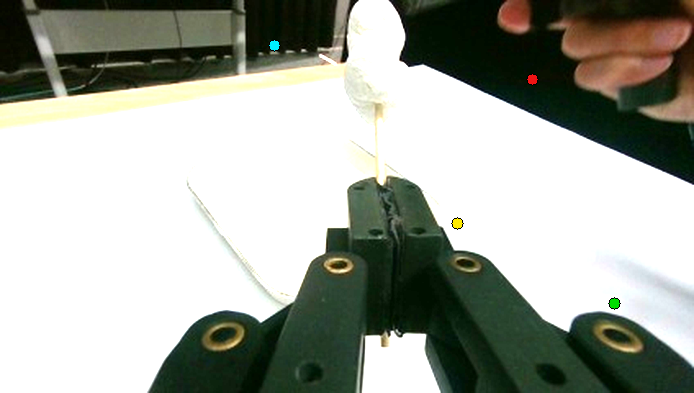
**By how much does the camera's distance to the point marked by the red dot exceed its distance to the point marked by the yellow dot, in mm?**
448 mm.

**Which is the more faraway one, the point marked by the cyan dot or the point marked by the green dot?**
The point marked by the cyan dot.

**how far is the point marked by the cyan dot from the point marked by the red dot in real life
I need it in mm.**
1829 mm.

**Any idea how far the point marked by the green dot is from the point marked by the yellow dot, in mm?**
120 mm.

